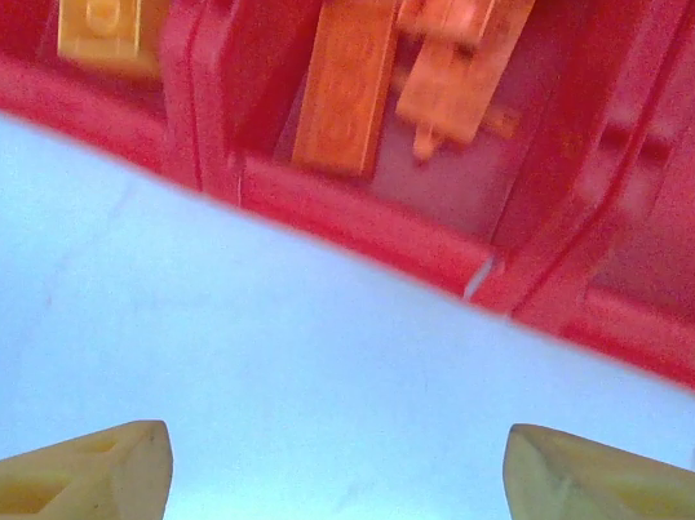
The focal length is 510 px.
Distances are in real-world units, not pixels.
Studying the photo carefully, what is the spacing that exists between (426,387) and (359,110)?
117mm

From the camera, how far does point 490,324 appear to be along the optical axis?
8.36 inches

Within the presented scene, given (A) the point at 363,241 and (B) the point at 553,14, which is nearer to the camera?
(A) the point at 363,241

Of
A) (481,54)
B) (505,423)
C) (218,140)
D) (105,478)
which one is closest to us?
(105,478)

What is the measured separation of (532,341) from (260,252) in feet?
0.396

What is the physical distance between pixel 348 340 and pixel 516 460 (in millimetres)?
131

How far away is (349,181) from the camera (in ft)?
0.688

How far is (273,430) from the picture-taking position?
0.222 meters

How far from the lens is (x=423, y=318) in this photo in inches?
8.46

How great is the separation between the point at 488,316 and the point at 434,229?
0.063 meters

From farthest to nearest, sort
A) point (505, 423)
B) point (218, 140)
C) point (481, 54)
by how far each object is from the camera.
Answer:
point (505, 423) → point (481, 54) → point (218, 140)

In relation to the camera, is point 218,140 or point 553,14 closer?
point 218,140

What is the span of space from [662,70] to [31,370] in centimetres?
27.0

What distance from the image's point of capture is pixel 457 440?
214 mm

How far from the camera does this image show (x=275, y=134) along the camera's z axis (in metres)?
0.208

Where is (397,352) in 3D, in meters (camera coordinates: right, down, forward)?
(0.021, 0.040, 0.216)

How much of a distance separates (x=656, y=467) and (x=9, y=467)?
0.094 meters

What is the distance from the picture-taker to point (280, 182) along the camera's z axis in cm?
17.5

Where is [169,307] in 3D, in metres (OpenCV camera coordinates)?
(-0.080, 0.022, 0.225)

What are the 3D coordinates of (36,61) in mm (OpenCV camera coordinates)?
(-139, -89, 223)

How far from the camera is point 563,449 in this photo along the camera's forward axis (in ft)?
0.265

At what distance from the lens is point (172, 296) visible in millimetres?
225

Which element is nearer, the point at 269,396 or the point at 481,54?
the point at 481,54
